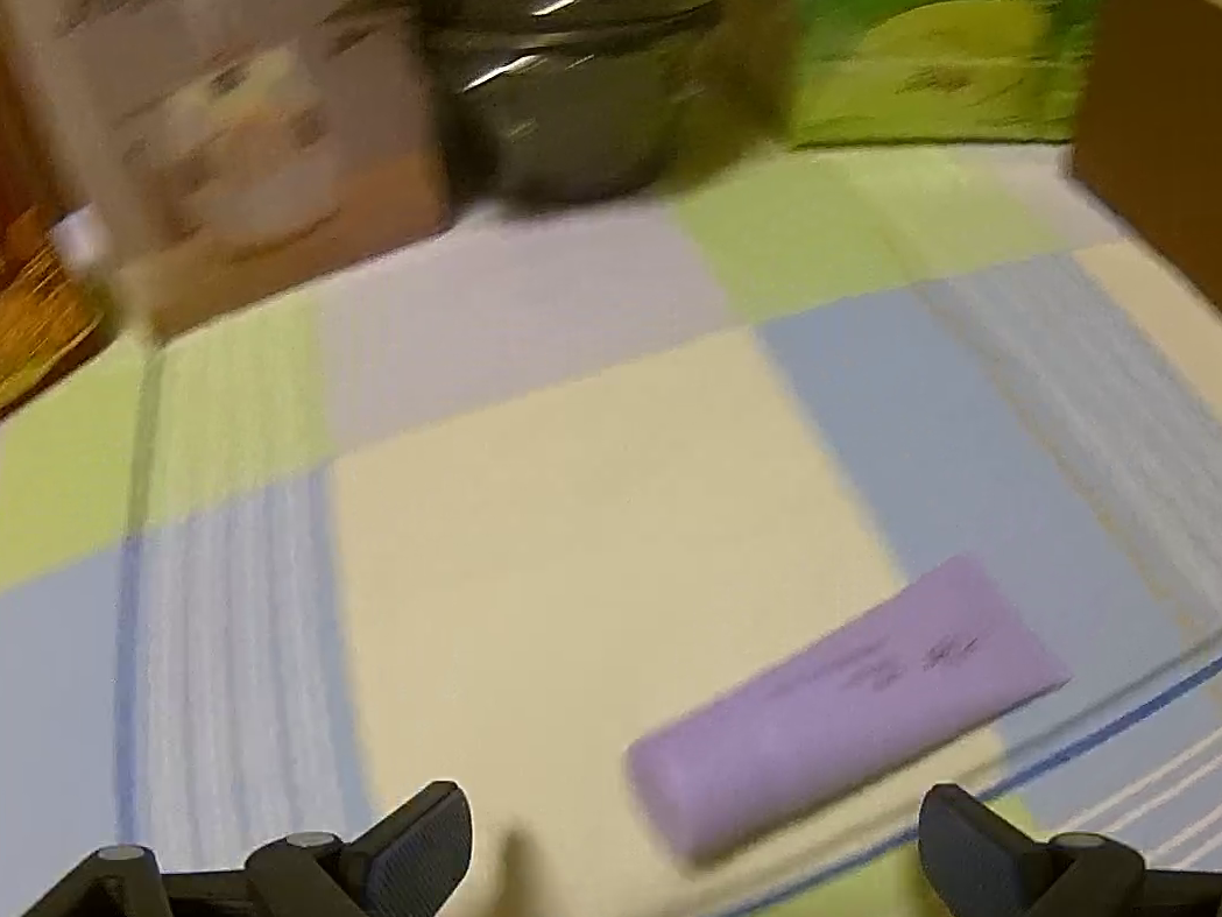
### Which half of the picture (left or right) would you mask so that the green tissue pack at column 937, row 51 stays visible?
left

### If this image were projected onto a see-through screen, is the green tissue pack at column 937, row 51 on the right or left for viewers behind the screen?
left

